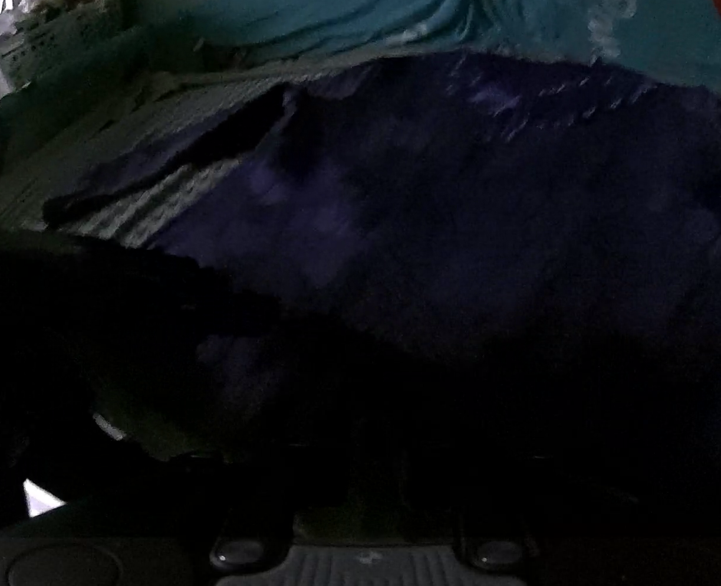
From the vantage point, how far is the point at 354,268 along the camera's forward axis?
23.7cm

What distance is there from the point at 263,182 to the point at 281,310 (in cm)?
14.9

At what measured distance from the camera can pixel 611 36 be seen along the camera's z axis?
0.423 m

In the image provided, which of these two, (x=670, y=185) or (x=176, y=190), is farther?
(x=176, y=190)

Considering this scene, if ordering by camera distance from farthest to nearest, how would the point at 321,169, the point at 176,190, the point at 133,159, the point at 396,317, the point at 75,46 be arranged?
the point at 75,46, the point at 133,159, the point at 176,190, the point at 321,169, the point at 396,317

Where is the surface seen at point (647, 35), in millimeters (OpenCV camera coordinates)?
(353, -330, 398)

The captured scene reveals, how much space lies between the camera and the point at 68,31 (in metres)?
0.664

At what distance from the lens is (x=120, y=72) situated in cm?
71.0

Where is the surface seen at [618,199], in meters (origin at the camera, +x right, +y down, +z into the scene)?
(0.164, -0.062, 0.244)

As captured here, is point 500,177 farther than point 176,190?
No

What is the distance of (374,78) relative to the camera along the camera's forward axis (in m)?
0.463

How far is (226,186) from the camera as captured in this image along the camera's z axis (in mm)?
347

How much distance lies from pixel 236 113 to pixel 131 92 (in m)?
0.488

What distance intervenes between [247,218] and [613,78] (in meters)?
0.404

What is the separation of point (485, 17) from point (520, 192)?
37.9 centimetres

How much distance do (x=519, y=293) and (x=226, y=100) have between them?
1.835ft

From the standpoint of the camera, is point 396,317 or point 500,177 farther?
point 500,177

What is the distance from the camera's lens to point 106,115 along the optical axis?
0.688m

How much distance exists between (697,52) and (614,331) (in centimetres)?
48.6

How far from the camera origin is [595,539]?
0.054 m

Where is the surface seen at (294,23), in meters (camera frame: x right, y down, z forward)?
(-0.108, -0.439, 0.621)

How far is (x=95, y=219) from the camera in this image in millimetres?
399

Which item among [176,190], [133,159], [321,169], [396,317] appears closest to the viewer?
[396,317]
